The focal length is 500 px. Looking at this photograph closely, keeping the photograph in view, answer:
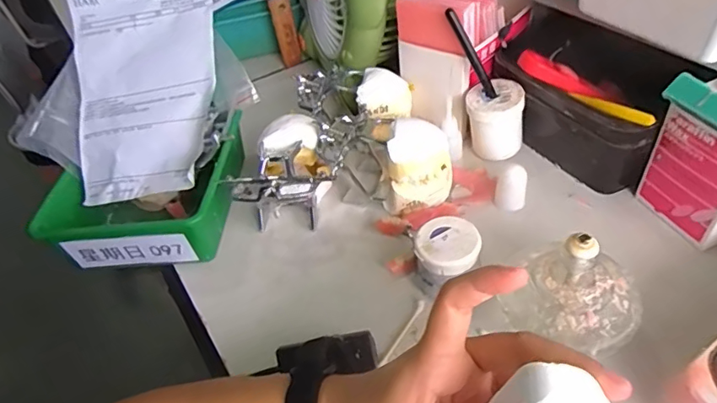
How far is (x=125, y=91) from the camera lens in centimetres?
48.7

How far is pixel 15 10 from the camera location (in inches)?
62.10

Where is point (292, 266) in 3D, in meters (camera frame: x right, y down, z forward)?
(-0.059, 0.059, 0.454)

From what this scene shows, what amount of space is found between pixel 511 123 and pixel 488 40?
0.294ft

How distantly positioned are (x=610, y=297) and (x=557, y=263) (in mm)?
38

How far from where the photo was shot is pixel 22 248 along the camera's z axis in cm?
190.1

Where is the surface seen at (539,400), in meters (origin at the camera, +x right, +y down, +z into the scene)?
(0.069, 0.076, 0.187)

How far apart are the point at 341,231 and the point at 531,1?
0.329 meters

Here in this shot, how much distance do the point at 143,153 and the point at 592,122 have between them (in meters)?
0.408

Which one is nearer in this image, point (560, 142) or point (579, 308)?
point (579, 308)

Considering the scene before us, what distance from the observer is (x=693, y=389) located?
11.27 inches

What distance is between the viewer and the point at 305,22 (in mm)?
703

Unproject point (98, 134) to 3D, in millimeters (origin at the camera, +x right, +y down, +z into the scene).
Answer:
(-242, -62, 482)

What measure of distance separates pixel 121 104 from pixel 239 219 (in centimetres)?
15.2

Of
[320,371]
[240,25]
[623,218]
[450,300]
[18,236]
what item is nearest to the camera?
[450,300]

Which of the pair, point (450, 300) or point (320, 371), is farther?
point (320, 371)

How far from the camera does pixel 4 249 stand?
186.9cm

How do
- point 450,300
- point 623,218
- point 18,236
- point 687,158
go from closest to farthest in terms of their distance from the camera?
point 450,300, point 687,158, point 623,218, point 18,236

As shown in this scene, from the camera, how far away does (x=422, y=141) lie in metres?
0.466

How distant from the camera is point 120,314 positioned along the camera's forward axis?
1.766 m

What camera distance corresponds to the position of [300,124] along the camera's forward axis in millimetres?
495

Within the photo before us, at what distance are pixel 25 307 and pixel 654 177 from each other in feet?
6.393

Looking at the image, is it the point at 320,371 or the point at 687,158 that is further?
the point at 687,158
